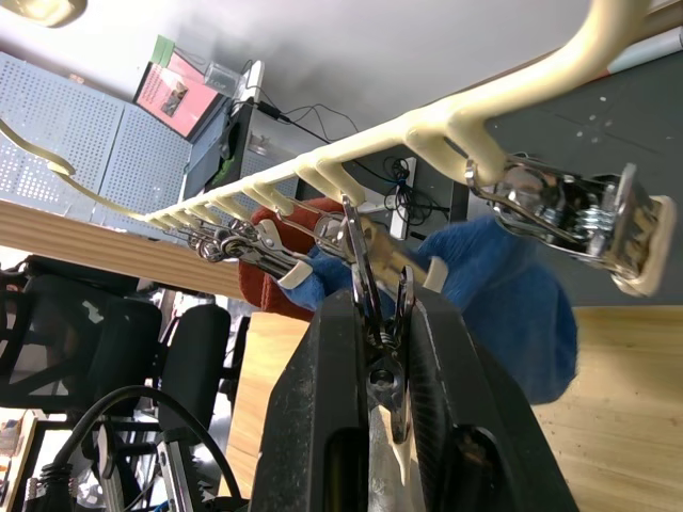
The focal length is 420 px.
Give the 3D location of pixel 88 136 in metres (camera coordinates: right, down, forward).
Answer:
(-0.930, -0.431, 1.504)

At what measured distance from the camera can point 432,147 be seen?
0.091m

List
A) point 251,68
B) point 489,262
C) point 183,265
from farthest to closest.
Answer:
point 251,68 → point 183,265 → point 489,262

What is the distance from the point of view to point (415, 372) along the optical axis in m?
0.079

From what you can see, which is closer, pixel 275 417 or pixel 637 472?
pixel 275 417

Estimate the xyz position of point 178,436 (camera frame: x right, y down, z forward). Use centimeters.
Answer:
(-7.8, 8.7, 19.6)

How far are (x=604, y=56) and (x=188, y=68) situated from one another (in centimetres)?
131.2

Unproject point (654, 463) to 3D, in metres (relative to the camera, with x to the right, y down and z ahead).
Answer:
(0.186, 0.125, 0.245)

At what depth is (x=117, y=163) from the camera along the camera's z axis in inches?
60.76

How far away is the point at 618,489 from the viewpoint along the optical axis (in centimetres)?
25.5

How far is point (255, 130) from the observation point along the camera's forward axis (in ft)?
4.038

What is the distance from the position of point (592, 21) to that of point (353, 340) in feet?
0.222

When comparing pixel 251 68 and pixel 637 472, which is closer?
pixel 637 472

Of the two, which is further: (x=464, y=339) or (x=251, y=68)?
(x=251, y=68)

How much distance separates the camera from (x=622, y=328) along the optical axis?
0.265 meters

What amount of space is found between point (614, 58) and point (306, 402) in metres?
0.078

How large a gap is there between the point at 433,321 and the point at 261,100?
1.113m

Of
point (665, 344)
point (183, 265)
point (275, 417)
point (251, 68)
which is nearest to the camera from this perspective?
point (275, 417)

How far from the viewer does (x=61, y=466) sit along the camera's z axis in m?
0.172

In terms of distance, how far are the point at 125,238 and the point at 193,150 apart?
1061mm

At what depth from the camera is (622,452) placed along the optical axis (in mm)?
258

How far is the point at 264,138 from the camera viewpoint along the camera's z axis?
3.785ft

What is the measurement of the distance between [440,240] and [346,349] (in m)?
0.083
